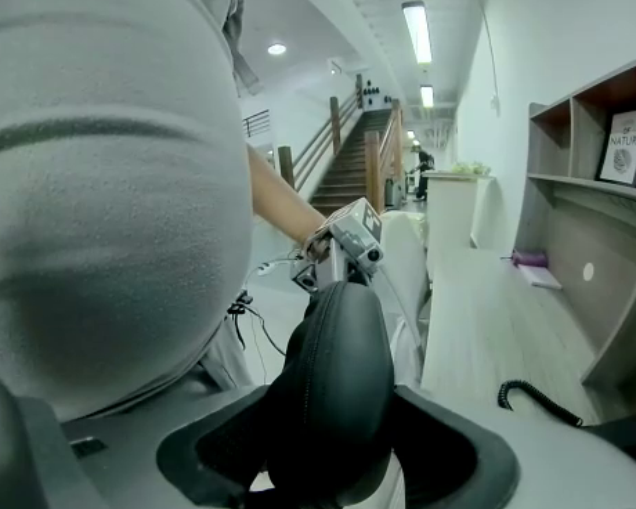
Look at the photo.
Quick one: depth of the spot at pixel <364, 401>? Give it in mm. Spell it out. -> seventy-six millimetres
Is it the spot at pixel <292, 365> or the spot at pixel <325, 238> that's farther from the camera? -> the spot at pixel <325, 238>
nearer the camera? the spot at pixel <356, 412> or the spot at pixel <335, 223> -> the spot at pixel <356, 412>
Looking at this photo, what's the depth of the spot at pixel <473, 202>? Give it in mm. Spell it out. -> one thousand one hundred twenty-seven millimetres
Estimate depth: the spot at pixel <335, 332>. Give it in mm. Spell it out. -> ninety-four millimetres
